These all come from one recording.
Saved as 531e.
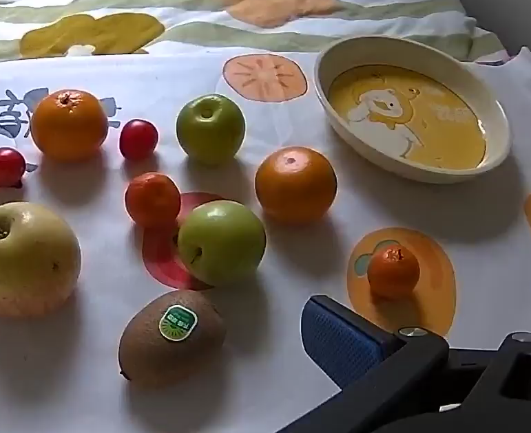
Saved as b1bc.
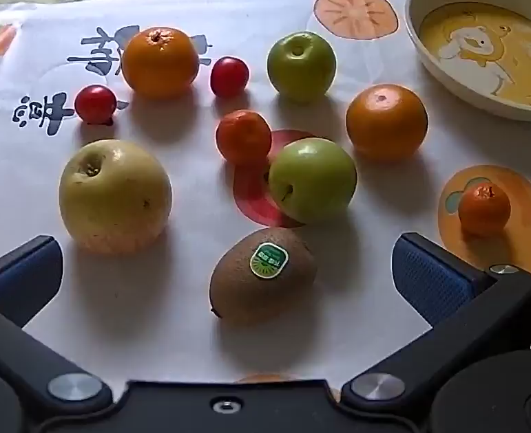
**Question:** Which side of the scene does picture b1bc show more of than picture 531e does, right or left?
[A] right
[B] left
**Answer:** B

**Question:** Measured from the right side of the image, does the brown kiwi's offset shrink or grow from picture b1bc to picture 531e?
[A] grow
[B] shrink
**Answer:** A

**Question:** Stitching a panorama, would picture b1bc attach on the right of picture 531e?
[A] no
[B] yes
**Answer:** A

